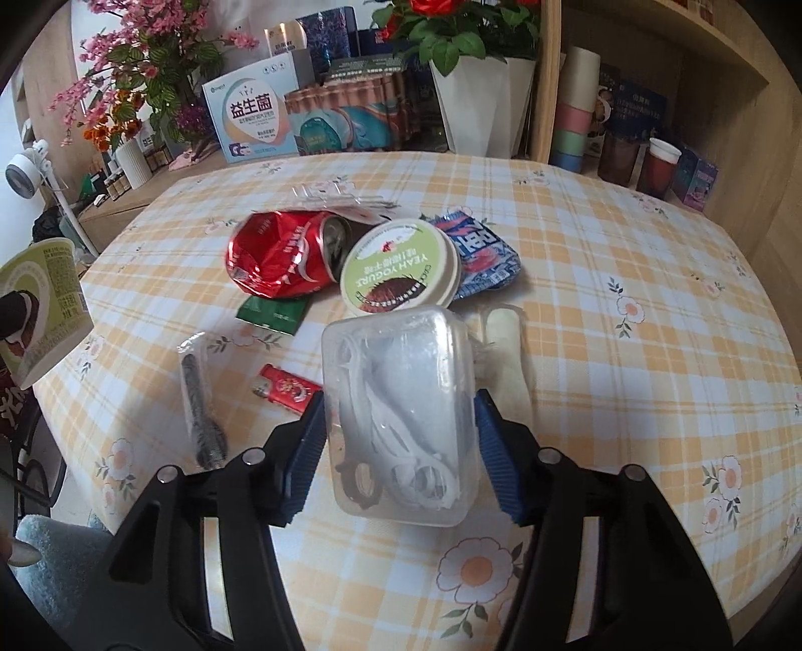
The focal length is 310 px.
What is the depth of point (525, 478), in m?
0.069
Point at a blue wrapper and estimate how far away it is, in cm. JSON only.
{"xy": [481, 256], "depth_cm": 22.7}
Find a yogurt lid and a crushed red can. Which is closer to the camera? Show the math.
Yogurt lid: pixel (401, 271), depth: about 20.0 cm
Crushed red can: pixel (286, 256), depth: about 22.5 cm
Compare the depths: 20.0 < 22.5
Answer: yogurt lid
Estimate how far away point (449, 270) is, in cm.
19.2
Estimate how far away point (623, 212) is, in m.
0.314
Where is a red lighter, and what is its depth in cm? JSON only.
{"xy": [288, 388], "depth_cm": 18.1}
